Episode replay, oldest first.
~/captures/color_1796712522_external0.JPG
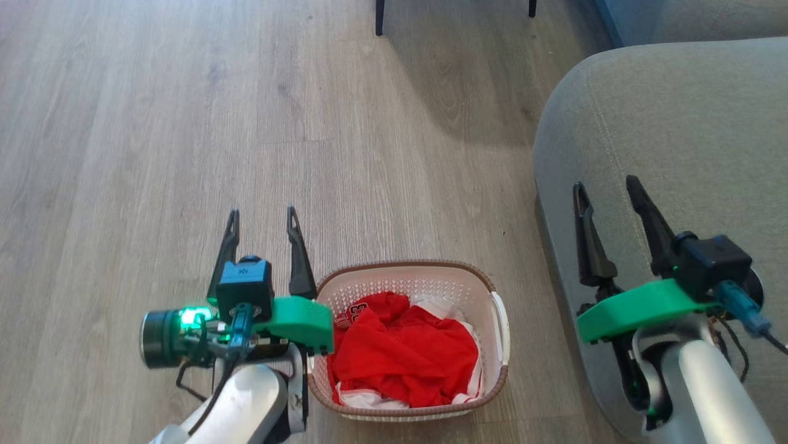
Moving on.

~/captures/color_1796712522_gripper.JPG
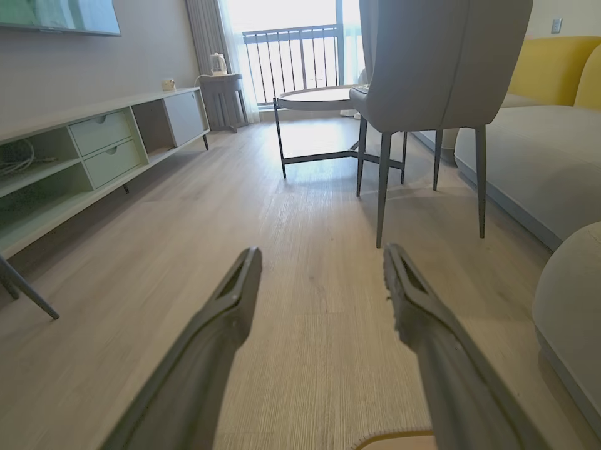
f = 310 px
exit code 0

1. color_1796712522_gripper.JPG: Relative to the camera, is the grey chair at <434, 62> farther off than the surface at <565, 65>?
No
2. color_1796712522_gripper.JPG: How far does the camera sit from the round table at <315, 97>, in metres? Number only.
1.62
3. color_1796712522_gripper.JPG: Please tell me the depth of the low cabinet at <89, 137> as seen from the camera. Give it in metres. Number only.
1.52
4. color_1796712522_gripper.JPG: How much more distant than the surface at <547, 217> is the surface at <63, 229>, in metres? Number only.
0.79
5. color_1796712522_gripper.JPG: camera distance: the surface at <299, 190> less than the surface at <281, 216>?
No
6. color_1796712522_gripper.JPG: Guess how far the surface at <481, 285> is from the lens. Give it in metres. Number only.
0.88
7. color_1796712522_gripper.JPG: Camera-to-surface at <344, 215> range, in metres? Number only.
1.41
